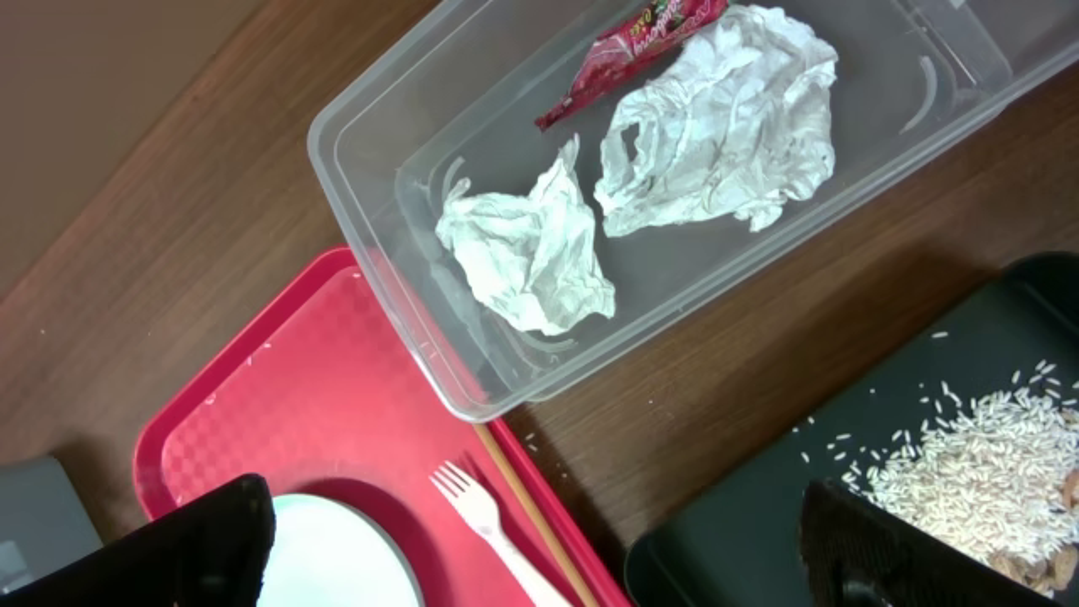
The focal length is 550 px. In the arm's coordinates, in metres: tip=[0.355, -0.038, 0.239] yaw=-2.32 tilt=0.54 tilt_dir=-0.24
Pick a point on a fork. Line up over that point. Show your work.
Fork: pixel (466, 494)
Where the gripper would land: (651, 376)
Error right in the picture ≈ -0.120 m
Error up in the picture ≈ -0.083 m
Picture right, in the arm's axes = (cos(yaw), sin(yaw)) = (cos(-2.32), sin(-2.32)) = (-0.681, -0.732)
Picture up, in the arm's axes = (-sin(yaw), cos(yaw)) = (0.732, -0.681)
Move = error right × picture right + error up × picture up = -0.120 × (-0.681, -0.732) + (-0.083) × (0.732, -0.681) = (0.021, 0.144) m
New position = tip + move = (0.355, -0.038) + (0.021, 0.144) = (0.376, 0.106) m
Distance to move = √(0.021² + 0.144²) = 0.146 m
Lined up to begin with (within 0.02 m)? 0.146 ≥ 0.02, so no
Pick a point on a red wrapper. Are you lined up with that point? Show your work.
Red wrapper: pixel (624, 51)
Where the gripper would land: (651, 376)
Error right in the picture ≈ -0.013 m
Error up in the picture ≈ 0.189 m
Picture right, in the arm's axes = (cos(yaw), sin(yaw)) = (cos(-2.32), sin(-2.32)) = (-0.681, -0.732)
Picture up, in the arm's axes = (-sin(yaw), cos(yaw)) = (0.732, -0.681)
Move = error right × picture right + error up × picture up = -0.013 × (-0.681, -0.732) + 0.189 × (0.732, -0.681) = (0.147, -0.119) m
New position = tip + move = (0.355, -0.038) + (0.147, -0.119) = (0.502, -0.157) m
Distance to move = √(0.147² + (-0.119)²) = 0.189 m
Lined up (within 0.02 m)? 0.189 ≥ 0.02, so no
